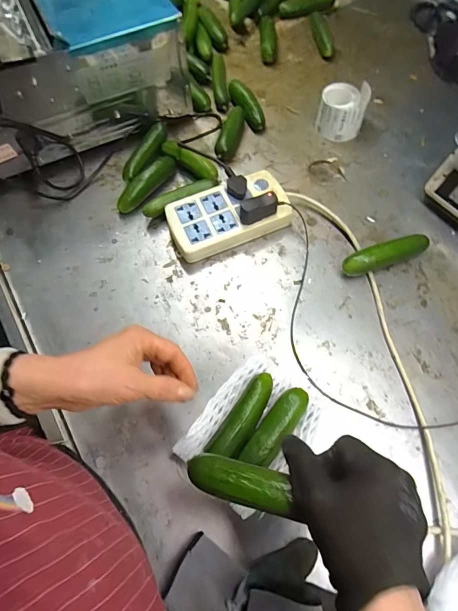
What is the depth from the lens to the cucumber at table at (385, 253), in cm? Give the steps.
Edges: (342, 268), (429, 241)
Physical size across the view ≈ 13.3 cm
Size in pixels = √((429 − 342)² + (268 − 241)²) = 91 px
Focal length ≈ 350 px
Distance = focal length × physical size ÷ size in pixels = 350 × 13.3 ÷ 91 = 51.2 cm
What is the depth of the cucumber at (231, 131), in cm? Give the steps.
Edges: (240, 107), (222, 160)
Physical size across the view ≈ 10.0 cm
Size in pixels = √((240 − 222)² + (160 − 107)²) = 56 px
Distance = focal length × physical size ÷ size in pixels = 350 × 10.0 ÷ 56 = 62.5 cm
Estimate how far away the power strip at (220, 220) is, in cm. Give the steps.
Edges: (171, 237), (286, 194)
Physical size across the view ≈ 19.2 cm
Size in pixels = √((286 − 171)² + (237 − 194)²) = 123 px
Distance = focal length × physical size ÷ size in pixels = 350 × 19.2 ÷ 123 = 54.6 cm
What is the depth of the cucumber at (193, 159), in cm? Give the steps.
Edges: (161, 147), (218, 177)
Physical size across the view ≈ 11.0 cm
Size in pixels = √((218 − 161)² + (177 − 147)²) = 64 px
Distance = focal length × physical size ÷ size in pixels = 350 × 11.0 ÷ 64 = 60.2 cm
